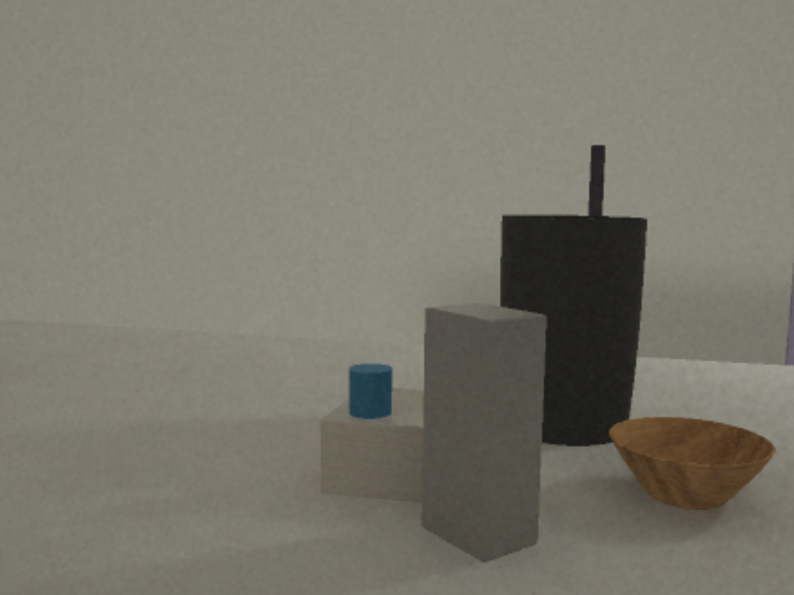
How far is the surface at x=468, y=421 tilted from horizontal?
about 90 degrees

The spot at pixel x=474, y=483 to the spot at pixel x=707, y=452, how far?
about 16.6 centimetres

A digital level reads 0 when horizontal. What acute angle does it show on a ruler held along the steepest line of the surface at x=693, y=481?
about 56 degrees

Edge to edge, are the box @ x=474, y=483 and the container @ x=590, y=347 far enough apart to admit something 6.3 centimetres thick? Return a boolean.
true

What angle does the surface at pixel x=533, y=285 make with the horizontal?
about 89 degrees

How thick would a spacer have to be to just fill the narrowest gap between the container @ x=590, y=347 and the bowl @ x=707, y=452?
about 4.2 centimetres

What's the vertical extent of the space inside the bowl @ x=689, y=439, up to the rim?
about 2.2 centimetres

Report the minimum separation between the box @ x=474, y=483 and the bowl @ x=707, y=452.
about 6.4 centimetres

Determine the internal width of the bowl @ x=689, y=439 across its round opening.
about 7.8 centimetres

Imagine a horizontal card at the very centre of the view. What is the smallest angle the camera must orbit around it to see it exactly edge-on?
about 7 degrees

